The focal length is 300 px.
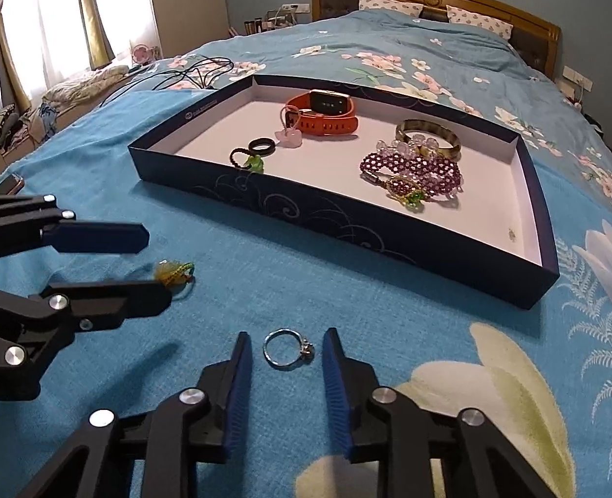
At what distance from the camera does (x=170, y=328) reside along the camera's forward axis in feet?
0.431

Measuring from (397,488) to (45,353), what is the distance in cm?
10.7

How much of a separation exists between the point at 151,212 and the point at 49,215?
8.1 centimetres

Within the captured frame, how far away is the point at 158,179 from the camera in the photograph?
0.684ft

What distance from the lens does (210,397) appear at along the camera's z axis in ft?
0.249

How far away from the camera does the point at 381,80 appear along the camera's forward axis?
0.506 meters

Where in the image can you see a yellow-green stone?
[176, 271]

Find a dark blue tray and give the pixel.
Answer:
(333, 217)

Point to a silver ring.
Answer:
(286, 350)

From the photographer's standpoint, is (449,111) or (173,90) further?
(173,90)

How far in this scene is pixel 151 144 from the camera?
218 millimetres

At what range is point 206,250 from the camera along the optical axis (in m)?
0.165

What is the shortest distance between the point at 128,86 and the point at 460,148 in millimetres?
1037

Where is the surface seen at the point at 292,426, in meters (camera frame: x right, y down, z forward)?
(-0.004, 0.069, 0.103)

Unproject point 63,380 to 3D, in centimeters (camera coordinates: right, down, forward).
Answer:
(-12.5, 6.6, 10.6)

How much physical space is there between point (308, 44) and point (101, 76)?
1.710 m

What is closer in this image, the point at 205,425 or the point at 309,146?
the point at 205,425

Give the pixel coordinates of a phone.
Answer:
[10, 183]

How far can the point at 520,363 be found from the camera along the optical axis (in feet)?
0.373

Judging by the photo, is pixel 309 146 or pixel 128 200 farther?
pixel 309 146

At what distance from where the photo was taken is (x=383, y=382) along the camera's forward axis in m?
0.114

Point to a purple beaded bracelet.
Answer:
(416,171)
